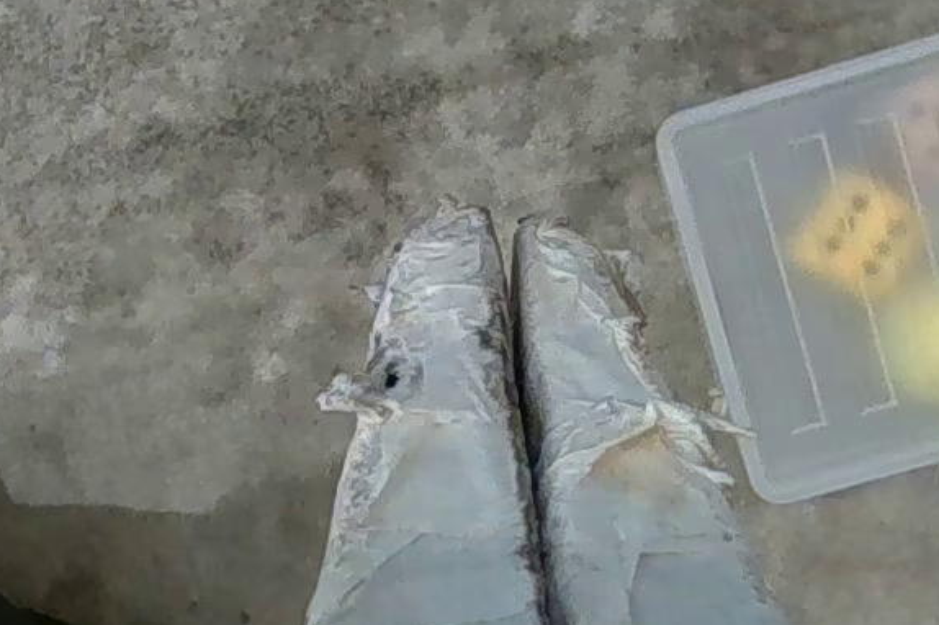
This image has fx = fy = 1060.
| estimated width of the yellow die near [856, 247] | 5.3 centimetres. |
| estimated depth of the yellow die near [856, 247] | 49.9 centimetres. |
